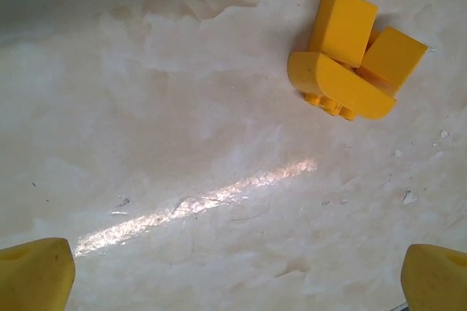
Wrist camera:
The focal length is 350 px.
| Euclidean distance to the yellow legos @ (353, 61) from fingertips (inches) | 6.3 |
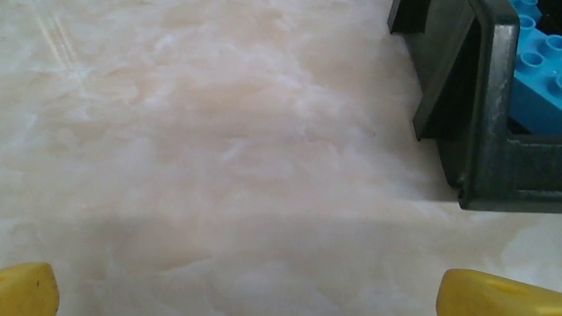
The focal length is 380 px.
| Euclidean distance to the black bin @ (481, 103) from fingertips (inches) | 4.0 |
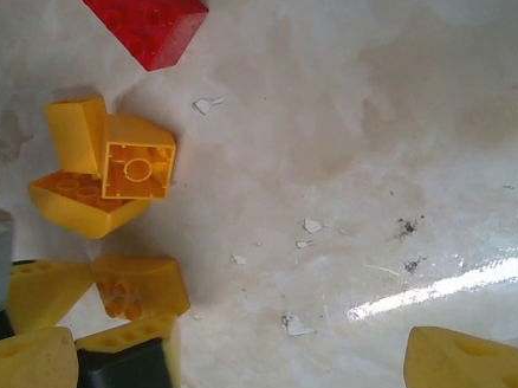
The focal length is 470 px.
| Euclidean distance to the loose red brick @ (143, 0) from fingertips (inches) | 5.7 |
